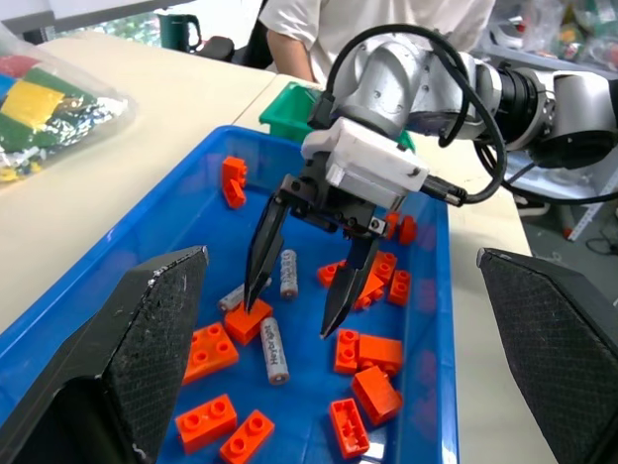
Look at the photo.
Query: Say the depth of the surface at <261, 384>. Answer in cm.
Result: 24.9 cm.
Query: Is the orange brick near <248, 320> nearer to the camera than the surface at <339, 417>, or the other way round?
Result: The surface at <339, 417>.
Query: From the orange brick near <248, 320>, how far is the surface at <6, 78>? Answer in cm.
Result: 38.2 cm.
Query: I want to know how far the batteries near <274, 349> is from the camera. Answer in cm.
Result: 25.6 cm.
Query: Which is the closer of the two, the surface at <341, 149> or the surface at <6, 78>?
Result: The surface at <341, 149>.
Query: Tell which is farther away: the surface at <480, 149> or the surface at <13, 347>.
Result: The surface at <480, 149>.
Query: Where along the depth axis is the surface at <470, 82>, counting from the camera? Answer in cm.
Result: 27.1 cm.
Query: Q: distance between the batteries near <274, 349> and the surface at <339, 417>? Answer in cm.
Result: 5.8 cm.
